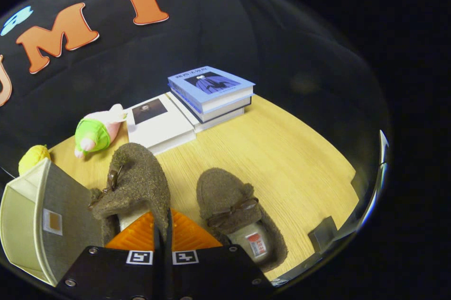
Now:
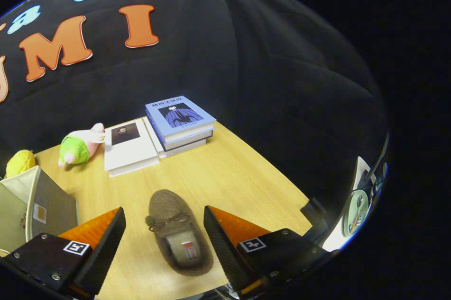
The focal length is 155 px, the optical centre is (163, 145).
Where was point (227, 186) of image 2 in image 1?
[281, 159]
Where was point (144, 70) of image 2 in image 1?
[159, 46]
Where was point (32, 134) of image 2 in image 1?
[45, 128]
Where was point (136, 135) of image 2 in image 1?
[163, 110]
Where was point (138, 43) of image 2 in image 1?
[147, 20]
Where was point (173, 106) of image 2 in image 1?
[201, 75]
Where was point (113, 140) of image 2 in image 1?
[136, 119]
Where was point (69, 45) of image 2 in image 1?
[72, 30]
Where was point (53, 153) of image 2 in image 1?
[68, 143]
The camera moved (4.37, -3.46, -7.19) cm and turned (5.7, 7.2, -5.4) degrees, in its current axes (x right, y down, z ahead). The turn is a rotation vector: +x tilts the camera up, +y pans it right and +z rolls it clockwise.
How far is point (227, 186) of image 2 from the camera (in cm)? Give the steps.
In image 1: (281, 159)
Lens distortion: too large to triangulate
Depth: about 33.7 cm
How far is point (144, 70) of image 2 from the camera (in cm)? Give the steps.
In image 1: (159, 46)
Lens distortion: too large to triangulate
Depth: about 66.7 cm
